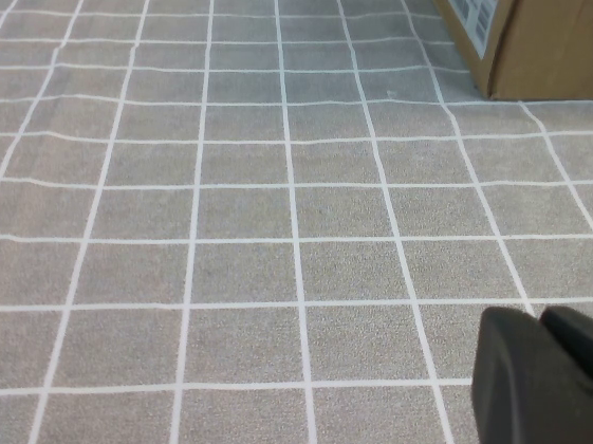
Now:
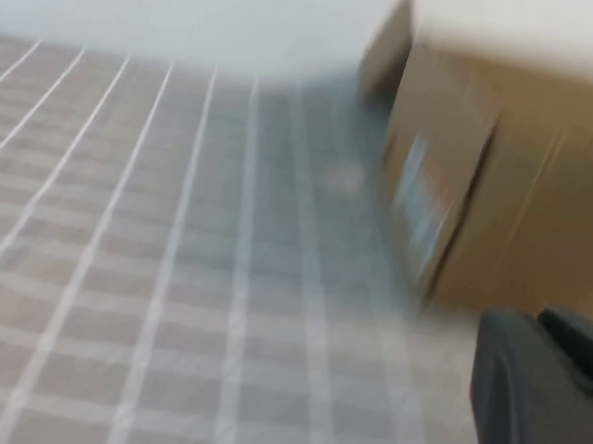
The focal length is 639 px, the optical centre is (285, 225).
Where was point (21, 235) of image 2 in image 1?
[52, 87]
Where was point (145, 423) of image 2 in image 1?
[209, 249]
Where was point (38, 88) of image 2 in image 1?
out of view
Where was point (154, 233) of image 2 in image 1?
[186, 64]
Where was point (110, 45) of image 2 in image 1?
out of view
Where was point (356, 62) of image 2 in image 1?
out of view
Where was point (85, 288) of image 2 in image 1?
[123, 133]
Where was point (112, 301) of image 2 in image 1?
[155, 140]
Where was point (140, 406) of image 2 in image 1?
[201, 234]
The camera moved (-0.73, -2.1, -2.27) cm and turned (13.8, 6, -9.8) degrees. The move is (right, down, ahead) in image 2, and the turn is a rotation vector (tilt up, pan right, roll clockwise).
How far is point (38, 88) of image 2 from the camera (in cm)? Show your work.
Same point in image 1: out of view, so can't triangulate
Depth ~ 62.2 cm
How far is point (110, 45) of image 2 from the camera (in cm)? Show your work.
Same point in image 1: out of view, so can't triangulate
Depth ~ 73.3 cm
